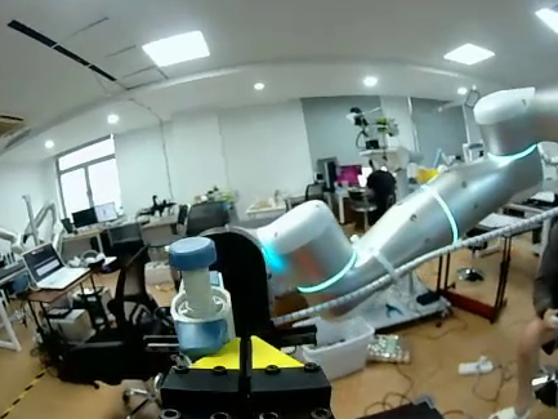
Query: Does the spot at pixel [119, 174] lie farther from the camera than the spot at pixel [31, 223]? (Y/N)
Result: Y
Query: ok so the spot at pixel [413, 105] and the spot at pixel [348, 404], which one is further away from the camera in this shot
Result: The farther one is the spot at pixel [413, 105].
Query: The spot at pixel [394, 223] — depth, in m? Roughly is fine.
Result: Approximately 0.4 m.
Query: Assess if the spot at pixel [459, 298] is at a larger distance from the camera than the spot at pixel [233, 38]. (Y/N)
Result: N
